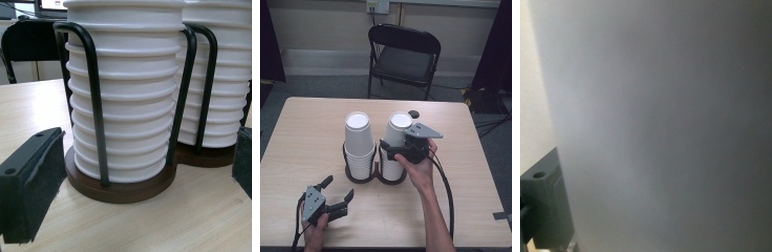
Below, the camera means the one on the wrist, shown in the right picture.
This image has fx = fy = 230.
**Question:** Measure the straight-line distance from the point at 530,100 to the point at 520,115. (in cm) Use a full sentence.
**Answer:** The estimated distance from the point at 520,115 to the point at 530,100 is 0.9 cm.

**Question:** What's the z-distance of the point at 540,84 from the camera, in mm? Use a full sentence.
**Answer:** The point at 540,84 is at a depth of 101 mm.

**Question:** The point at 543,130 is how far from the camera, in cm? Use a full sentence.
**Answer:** The depth of the point at 543,130 is 11.0 cm.

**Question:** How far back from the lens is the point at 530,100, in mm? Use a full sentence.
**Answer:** From the lens, the point at 530,100 is about 104 mm away.

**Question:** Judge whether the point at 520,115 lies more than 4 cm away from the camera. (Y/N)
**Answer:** Y

